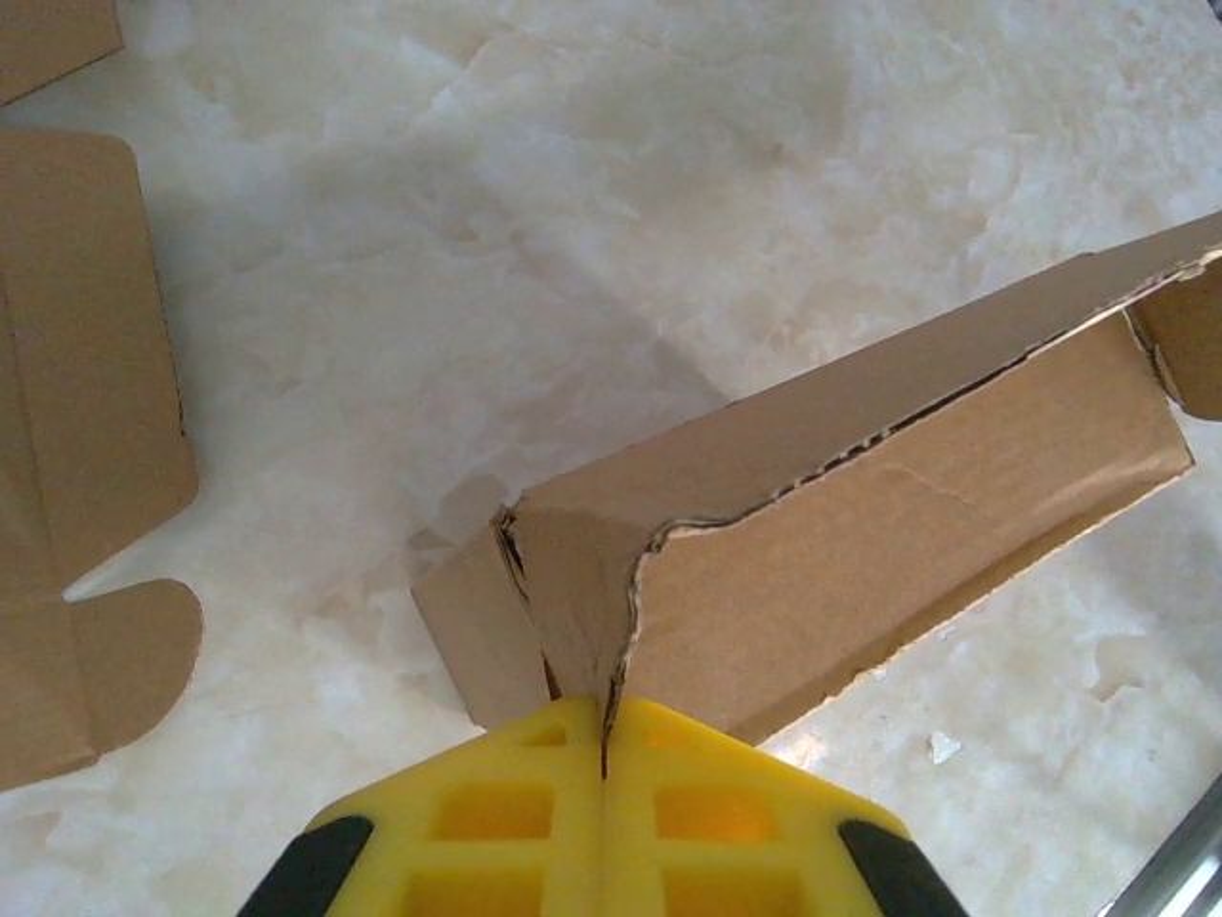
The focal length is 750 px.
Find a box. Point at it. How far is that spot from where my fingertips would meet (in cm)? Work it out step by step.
Where the fingertips would meet: at (604, 739), depth ≈ 9.4 cm
Box: at (96, 453), depth ≈ 22.2 cm
Forward = object depth − fingertip depth = 22.2 − 9.4 = 12.8 cm
Right of the fingertips ≈ -15.1 cm
Down from the fingertips ≈ -3.8 cm
Straight-line distance = √(forward² + right² + down²) = √(12.8² + (-15.1)² + (-3.8)²) = 20.2 cm
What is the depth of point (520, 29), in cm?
31.1
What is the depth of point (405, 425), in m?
0.263
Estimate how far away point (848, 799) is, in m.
0.068
